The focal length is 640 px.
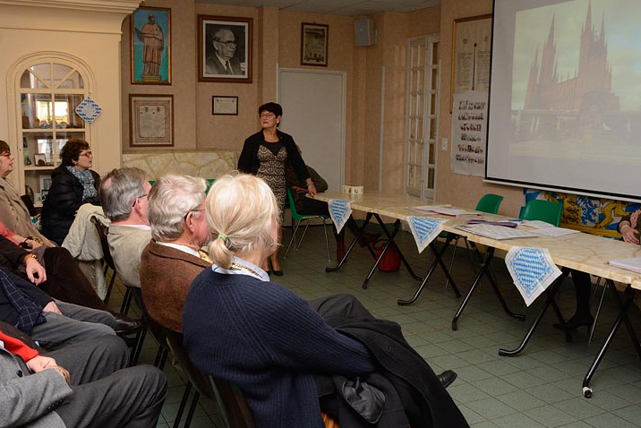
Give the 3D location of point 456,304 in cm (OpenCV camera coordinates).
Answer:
(113, 76, 532)

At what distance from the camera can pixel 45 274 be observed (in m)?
3.52

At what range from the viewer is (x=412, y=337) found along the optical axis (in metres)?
4.50

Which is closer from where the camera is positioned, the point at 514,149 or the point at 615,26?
the point at 615,26

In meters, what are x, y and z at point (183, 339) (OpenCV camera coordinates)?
(-0.46, 0.42, 2.13)

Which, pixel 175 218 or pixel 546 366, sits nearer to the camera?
pixel 175 218

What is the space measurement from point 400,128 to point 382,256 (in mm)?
3231

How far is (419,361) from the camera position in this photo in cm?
204

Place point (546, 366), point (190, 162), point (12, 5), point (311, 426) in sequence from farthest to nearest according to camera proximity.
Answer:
point (190, 162)
point (12, 5)
point (546, 366)
point (311, 426)

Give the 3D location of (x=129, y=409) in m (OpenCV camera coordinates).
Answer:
(-0.64, 0.65, 2.10)

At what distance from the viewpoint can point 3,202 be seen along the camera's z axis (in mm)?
4208

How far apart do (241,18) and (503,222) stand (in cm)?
515

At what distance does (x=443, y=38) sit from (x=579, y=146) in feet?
7.72

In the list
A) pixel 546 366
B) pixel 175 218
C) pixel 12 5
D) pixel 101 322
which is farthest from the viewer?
pixel 12 5

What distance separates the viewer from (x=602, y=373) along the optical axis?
12.7ft

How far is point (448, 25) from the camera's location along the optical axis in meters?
7.55

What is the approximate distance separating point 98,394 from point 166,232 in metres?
0.80

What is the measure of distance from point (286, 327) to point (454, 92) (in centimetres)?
632

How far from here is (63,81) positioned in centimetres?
653

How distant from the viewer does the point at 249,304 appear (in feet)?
5.85

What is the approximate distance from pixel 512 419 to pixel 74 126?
5307 millimetres

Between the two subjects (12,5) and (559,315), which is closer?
(559,315)

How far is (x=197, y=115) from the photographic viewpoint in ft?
27.9
